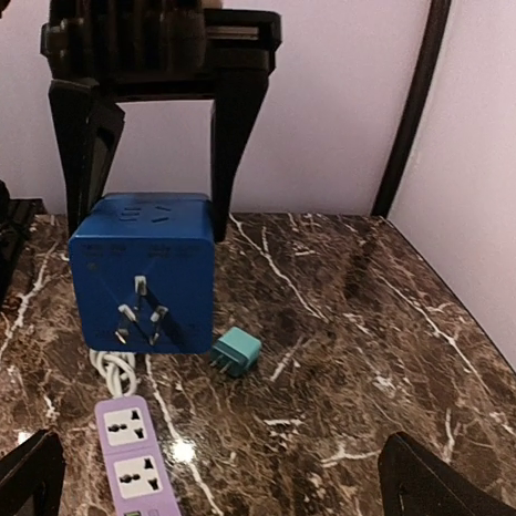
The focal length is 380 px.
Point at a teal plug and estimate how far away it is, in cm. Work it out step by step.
Location: (236, 351)
Edge pixels: (222, 372), (247, 333)
Span in the image = √((247 − 222)² + (372 − 333)²) = 46 px
Real span ≈ 5.2 cm
Distance = focal length × real span ÷ span in the image = 380 × 5.2 ÷ 46 = 43.0 cm
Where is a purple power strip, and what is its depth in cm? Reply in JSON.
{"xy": [140, 486], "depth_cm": 26.3}
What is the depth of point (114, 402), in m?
0.323
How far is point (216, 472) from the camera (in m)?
0.313
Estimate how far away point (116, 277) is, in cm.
15.2
